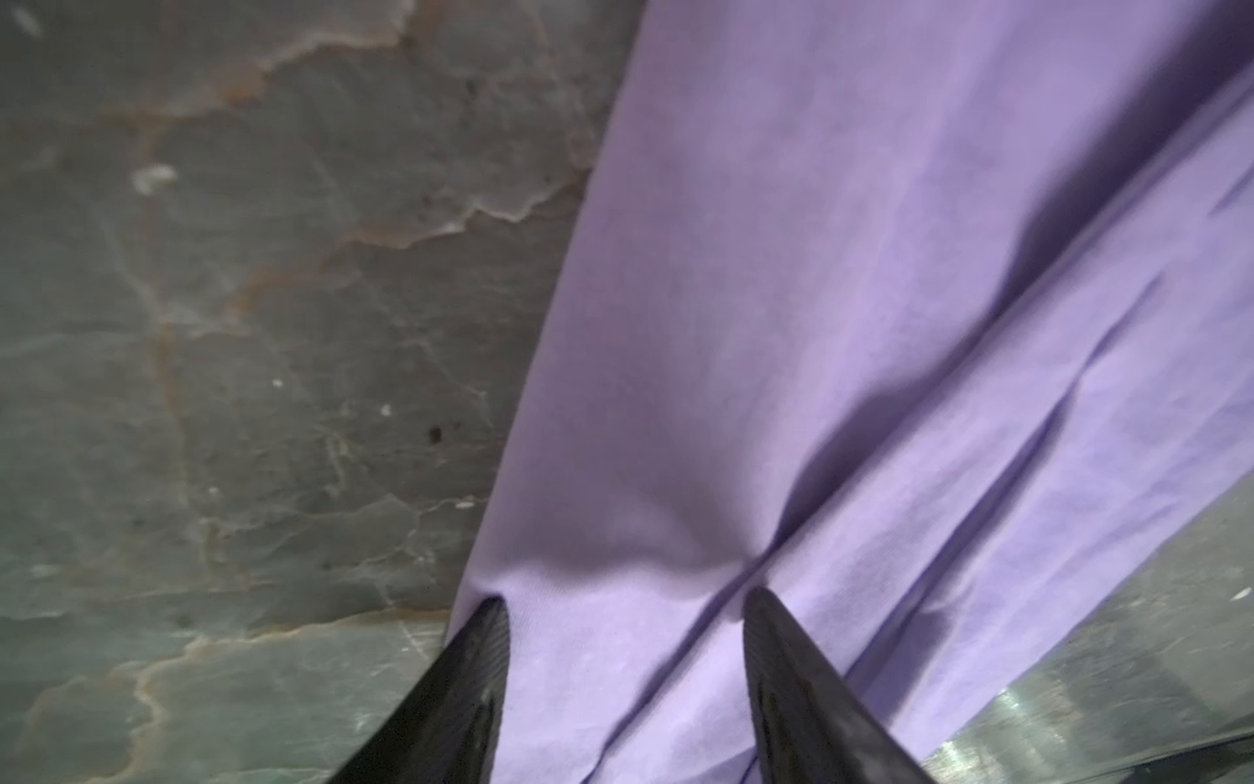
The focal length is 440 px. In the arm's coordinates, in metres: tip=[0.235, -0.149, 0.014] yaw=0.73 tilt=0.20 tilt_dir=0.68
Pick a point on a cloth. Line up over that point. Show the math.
Cloth: pixel (890, 390)
Where the gripper would land: (620, 614)
Error right in the image ≈ 0.050 m
Error up in the image ≈ 0.049 m
Image right, in the arm's axes = (cos(yaw), sin(yaw)) = (cos(0.73), sin(0.73)) = (0.745, 0.667)
Image up, in the arm's axes = (-sin(yaw), cos(yaw)) = (-0.667, 0.745)
Move = error right × image right + error up × image up = 0.050 × (0.745, 0.667) + 0.049 × (-0.667, 0.745) = (0.005, 0.070) m
Target = tip + move = (0.235, -0.149) + (0.005, 0.070) = (0.240, -0.079) m
Length of the move = √(0.005² + 0.070²) = 0.070 m
Lined up before the move (within 0.02 m)? 0.070 ≥ 0.02, so no
